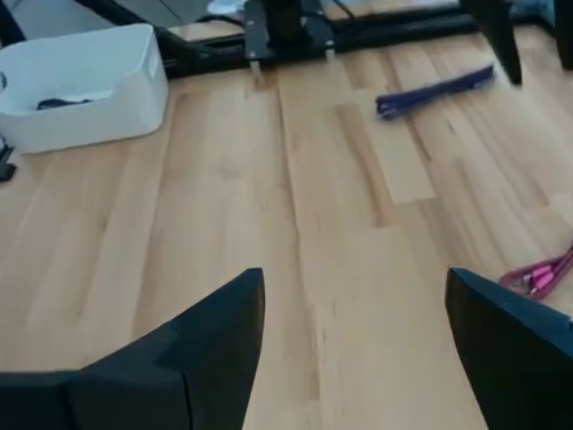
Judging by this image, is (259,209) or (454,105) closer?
(259,209)

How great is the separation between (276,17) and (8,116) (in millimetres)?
342

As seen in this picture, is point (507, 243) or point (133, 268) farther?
point (133, 268)

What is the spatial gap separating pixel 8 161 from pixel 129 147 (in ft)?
0.480

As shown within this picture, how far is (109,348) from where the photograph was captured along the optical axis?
33.0cm

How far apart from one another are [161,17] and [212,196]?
652mm

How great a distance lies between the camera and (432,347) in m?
0.288

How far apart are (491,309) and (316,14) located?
1.899ft

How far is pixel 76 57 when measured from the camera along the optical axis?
1.828 feet

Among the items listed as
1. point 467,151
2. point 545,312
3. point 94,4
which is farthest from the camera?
point 94,4

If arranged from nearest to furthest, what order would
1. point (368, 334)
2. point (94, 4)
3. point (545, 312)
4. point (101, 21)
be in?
1. point (545, 312)
2. point (368, 334)
3. point (94, 4)
4. point (101, 21)

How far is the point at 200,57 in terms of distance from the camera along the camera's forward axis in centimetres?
59.4

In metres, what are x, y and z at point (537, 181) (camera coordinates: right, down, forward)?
(0.239, -0.032, 0.377)

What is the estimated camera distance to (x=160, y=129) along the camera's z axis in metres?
0.524

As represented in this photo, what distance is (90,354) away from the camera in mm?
329

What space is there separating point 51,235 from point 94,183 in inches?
2.89

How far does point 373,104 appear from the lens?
0.497 metres

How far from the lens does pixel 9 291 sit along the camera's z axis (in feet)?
1.258

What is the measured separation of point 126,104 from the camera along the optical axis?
1.580 feet

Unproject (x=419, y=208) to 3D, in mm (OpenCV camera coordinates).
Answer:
(123, -6, 377)

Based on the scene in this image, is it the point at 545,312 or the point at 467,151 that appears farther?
the point at 467,151

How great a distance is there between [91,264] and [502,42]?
1.207 ft

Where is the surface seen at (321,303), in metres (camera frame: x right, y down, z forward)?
(0.028, 0.069, 0.327)
